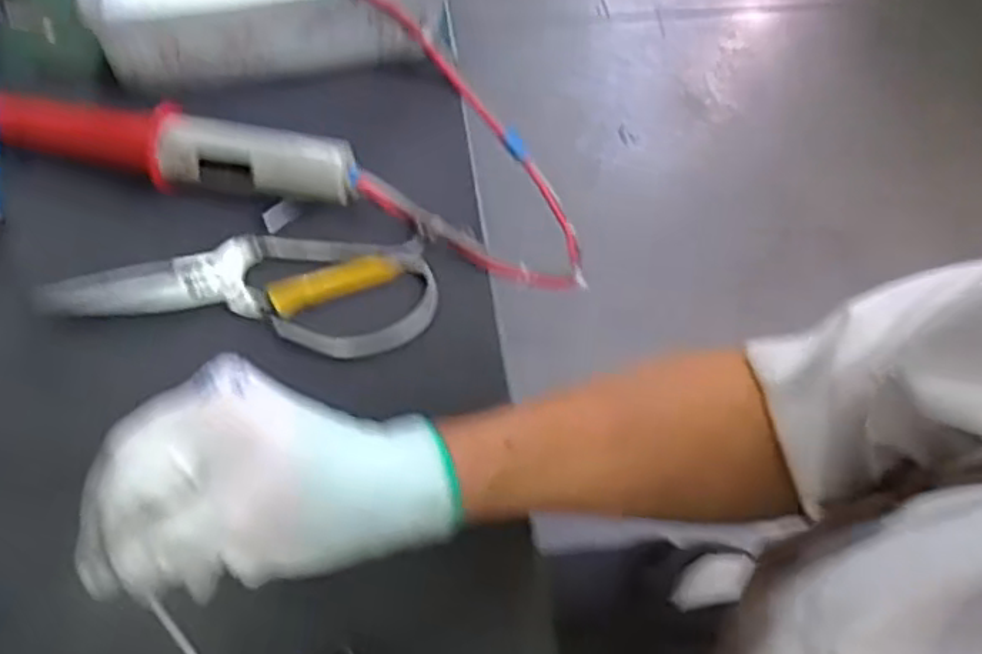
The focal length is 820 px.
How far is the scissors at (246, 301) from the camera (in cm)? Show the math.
Opposite edges: (36, 291), (439, 306)
Real span across the line of sight ≈ 21.4 cm
Span in the image = sqrt((439 - 36)^2 + (306 - 291)^2) = 403 px
Distance from the camera = focal length * real span / span in the image = 820 * 21.4 / 403 = 43.5 cm
